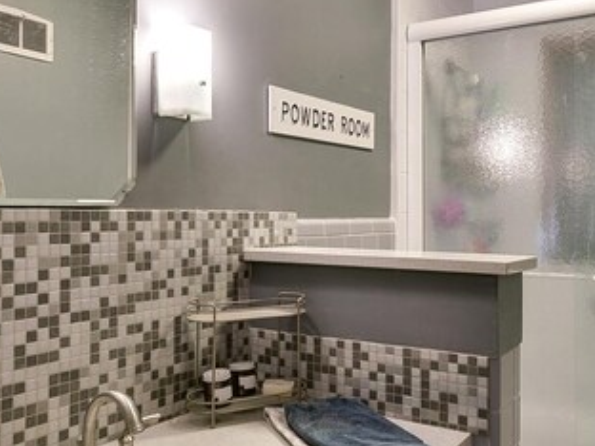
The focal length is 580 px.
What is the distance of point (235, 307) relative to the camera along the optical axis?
4.40 feet

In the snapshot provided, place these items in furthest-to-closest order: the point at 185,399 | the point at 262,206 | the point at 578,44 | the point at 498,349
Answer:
1. the point at 578,44
2. the point at 262,206
3. the point at 185,399
4. the point at 498,349

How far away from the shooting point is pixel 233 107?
157 centimetres

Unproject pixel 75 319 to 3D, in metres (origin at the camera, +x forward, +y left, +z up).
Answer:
(1.12, 0.40, -0.18)

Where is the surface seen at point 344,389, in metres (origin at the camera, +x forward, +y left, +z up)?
(1.27, -0.11, -0.37)

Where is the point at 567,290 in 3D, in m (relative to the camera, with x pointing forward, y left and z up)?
(2.02, -1.00, -0.25)

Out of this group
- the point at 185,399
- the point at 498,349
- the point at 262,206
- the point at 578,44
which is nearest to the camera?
the point at 498,349

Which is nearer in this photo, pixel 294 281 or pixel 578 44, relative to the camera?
pixel 294 281

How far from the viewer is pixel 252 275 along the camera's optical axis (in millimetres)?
1479

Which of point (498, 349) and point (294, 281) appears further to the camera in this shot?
point (294, 281)

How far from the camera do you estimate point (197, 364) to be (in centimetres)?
133

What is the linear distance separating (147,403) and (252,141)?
74 cm

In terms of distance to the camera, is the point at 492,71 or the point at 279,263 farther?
the point at 492,71

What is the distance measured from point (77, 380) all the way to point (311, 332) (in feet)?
1.61

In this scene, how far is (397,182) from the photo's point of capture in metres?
2.31

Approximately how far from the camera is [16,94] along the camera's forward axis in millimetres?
1097

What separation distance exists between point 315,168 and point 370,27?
0.68 metres

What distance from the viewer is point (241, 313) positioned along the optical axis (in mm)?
1236

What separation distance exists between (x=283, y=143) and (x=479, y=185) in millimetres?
930

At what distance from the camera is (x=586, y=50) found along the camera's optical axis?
2.00 metres

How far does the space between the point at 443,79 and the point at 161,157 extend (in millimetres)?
1390

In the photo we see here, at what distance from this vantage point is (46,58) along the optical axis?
115 cm

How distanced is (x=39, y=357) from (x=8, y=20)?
23.2 inches
